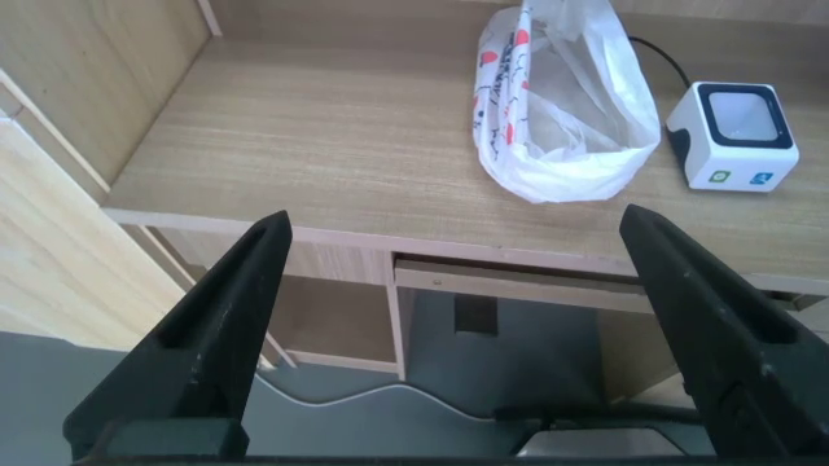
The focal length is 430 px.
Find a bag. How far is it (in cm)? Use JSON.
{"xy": [565, 123], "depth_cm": 53.0}
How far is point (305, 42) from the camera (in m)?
0.63
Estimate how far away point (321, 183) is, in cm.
48.0
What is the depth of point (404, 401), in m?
1.04
